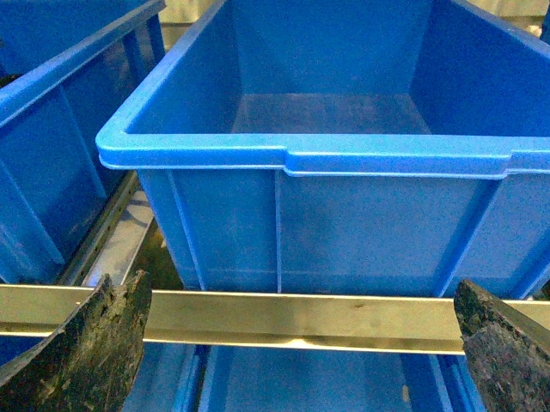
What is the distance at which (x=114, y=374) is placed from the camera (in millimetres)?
81

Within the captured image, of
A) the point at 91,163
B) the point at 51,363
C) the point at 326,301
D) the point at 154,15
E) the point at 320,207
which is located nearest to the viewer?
the point at 51,363

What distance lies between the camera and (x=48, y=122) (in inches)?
11.97

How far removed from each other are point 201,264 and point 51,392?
8.30 inches

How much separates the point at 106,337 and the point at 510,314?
0.094 meters

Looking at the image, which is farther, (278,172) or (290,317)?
(290,317)

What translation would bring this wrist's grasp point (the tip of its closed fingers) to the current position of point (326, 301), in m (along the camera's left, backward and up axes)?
(-0.033, -0.172, -0.051)

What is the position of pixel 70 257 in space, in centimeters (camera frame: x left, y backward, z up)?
(21.2, -35.1, -4.9)

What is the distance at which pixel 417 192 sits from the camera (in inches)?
8.07

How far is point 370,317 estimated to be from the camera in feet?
0.925

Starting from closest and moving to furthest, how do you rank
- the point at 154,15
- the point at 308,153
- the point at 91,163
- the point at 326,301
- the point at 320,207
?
the point at 308,153
the point at 320,207
the point at 326,301
the point at 91,163
the point at 154,15

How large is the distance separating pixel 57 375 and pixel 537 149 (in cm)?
21.8

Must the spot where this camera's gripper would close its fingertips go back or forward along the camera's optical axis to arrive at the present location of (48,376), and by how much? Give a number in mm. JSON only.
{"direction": "back", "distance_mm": 36}

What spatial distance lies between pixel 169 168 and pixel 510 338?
17.5 cm

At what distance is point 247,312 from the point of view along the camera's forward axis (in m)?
0.288

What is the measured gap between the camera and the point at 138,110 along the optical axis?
0.226m

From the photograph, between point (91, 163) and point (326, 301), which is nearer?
point (326, 301)

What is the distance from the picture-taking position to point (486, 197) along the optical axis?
0.667 ft

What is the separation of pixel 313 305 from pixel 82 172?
282mm

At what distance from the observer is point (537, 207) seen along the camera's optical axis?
0.686 feet

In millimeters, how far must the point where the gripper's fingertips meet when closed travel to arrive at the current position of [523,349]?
54

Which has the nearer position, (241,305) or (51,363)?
(51,363)

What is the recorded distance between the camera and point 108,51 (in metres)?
0.419

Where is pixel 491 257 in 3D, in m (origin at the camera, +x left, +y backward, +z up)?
(-0.159, -0.248, -0.035)

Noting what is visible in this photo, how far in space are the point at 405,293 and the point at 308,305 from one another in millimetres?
84

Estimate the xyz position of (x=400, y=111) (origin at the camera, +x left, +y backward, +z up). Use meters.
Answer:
(-0.214, -0.580, 0.168)

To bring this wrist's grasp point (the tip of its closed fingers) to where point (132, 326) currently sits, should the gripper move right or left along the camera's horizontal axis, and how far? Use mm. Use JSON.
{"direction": "left", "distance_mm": 44}
